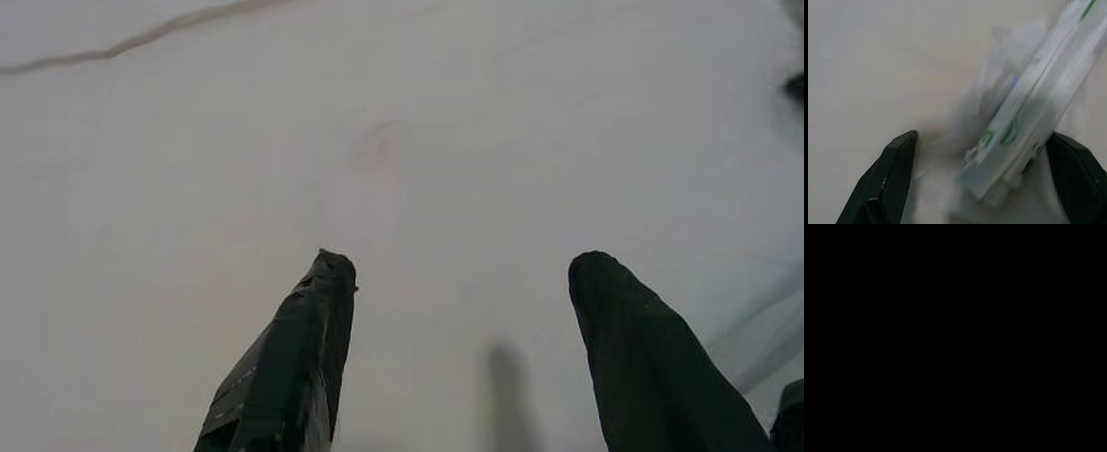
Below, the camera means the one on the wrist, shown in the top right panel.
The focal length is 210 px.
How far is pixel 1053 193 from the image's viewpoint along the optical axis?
9.8cm

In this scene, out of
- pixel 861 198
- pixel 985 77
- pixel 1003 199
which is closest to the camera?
pixel 861 198

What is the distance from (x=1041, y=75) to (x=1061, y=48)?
0.02 m

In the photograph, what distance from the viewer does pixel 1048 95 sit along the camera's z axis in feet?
0.28

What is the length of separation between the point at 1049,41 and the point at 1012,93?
0.03 meters

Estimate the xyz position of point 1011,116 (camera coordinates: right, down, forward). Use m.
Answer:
(0.022, 0.002, 0.085)

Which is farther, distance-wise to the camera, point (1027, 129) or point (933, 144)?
point (933, 144)

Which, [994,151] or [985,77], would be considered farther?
[985,77]

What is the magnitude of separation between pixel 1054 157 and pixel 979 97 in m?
0.04

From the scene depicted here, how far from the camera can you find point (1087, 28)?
90 mm

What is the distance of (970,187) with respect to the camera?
0.278 feet

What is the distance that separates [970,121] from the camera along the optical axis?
3.80 inches

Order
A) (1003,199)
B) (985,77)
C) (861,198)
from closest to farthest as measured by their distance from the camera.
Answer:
1. (861,198)
2. (1003,199)
3. (985,77)

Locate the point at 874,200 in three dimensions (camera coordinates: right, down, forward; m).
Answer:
(-0.025, 0.027, 0.063)

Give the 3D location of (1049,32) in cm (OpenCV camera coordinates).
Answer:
(4.7, -4.1, 10.4)

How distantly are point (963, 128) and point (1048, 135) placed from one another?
0.04 meters

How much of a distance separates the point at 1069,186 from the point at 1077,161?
1.2cm

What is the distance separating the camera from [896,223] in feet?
0.26

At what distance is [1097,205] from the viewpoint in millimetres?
64

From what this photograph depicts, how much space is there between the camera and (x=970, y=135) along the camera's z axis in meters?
0.09

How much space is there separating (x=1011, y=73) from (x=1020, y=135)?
0.111 ft

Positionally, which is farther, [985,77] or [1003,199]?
[985,77]

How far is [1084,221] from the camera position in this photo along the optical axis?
70 mm
